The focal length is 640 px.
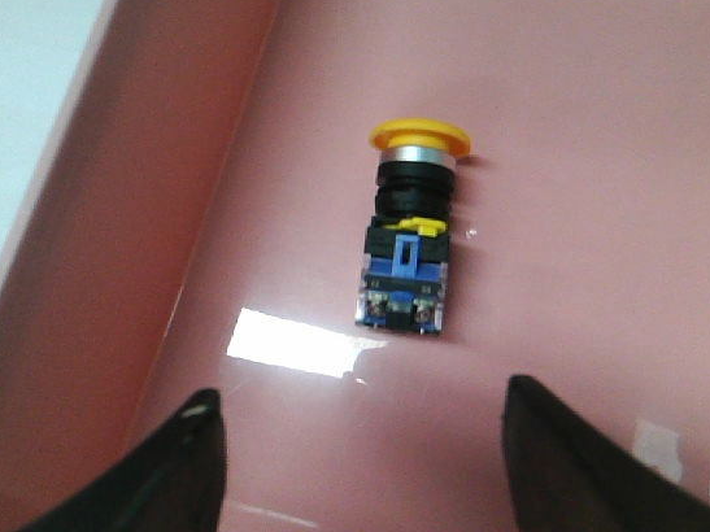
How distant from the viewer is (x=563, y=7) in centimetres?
27.0

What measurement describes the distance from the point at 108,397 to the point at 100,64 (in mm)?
113

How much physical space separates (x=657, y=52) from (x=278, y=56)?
158 millimetres

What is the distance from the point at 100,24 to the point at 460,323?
16.0 cm

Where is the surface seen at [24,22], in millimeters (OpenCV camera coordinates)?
(-148, -109, 288)

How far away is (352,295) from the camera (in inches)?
10.00

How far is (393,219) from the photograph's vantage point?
0.739 ft

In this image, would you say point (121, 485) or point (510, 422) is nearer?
point (121, 485)

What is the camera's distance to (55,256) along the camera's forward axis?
0.573 ft

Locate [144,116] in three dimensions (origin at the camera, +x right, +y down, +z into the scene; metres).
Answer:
(-0.065, -0.046, 0.199)

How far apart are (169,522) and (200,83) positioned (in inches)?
7.01

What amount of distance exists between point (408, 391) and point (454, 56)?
14.0cm

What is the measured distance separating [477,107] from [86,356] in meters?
0.18

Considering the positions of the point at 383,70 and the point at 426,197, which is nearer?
the point at 426,197

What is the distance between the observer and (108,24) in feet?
0.57

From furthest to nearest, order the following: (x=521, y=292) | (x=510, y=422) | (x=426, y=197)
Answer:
(x=521, y=292)
(x=426, y=197)
(x=510, y=422)

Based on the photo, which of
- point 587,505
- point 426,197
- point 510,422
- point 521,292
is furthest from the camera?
point 521,292

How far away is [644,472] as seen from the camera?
8.2 cm

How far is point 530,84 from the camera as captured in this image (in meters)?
0.26

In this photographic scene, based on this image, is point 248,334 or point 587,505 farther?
point 248,334

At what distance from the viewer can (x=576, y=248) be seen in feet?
0.82

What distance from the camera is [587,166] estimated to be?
25.7cm

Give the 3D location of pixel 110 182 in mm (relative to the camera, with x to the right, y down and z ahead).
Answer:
(-72, -25, 190)
